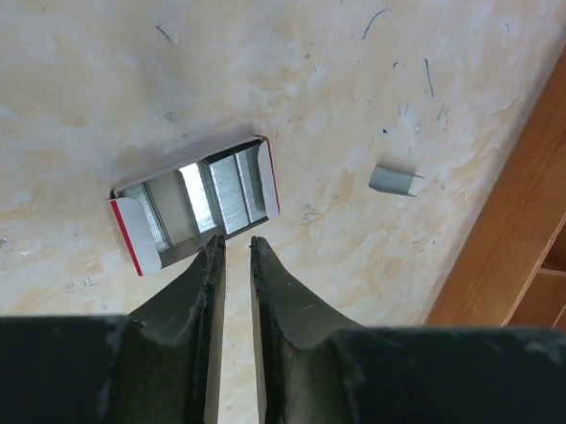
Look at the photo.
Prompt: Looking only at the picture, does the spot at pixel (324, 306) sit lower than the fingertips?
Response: Yes.

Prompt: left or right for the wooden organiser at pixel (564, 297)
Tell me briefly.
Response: From what I can see, right.

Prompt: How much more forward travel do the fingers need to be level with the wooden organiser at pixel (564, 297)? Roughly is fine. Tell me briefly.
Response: Something like 6 cm.

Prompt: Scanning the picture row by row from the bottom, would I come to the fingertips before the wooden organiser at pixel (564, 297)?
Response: No.

